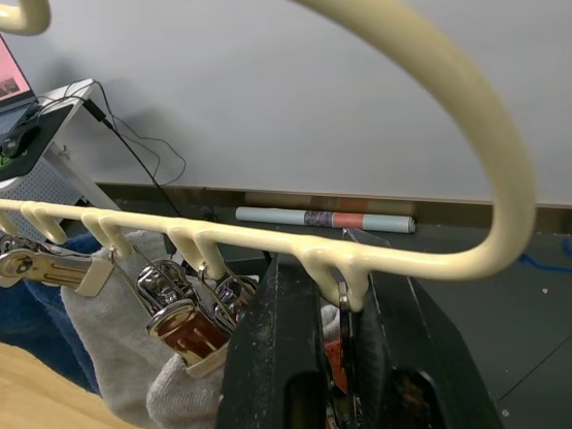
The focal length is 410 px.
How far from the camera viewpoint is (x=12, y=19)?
69mm

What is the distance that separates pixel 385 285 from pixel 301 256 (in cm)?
1.6

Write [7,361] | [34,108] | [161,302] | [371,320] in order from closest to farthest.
[371,320]
[161,302]
[7,361]
[34,108]

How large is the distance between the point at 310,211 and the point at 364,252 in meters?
1.199

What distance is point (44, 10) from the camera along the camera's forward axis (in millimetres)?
70

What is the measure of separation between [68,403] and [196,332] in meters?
0.370

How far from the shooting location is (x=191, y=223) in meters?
0.088

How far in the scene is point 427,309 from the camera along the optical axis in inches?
2.68

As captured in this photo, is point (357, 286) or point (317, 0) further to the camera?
point (357, 286)

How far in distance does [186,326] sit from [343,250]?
4.6 centimetres

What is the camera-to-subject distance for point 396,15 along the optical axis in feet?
0.157

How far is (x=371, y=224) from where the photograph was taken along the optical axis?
1166 mm

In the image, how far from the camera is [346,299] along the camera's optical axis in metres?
0.077

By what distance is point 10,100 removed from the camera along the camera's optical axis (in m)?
1.051

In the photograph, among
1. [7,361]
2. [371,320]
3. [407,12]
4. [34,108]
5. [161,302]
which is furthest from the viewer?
[34,108]

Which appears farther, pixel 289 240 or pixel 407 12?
pixel 289 240

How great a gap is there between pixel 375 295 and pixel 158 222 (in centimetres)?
5.0

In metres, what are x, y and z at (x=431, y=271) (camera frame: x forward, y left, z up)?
(0.066, -0.024, -0.009)

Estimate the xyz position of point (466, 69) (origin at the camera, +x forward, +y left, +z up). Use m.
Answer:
(0.050, -0.023, 0.018)

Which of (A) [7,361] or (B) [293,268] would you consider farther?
(A) [7,361]

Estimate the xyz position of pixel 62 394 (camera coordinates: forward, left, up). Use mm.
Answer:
(392, 216, -173)

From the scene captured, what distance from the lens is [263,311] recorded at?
0.069 metres
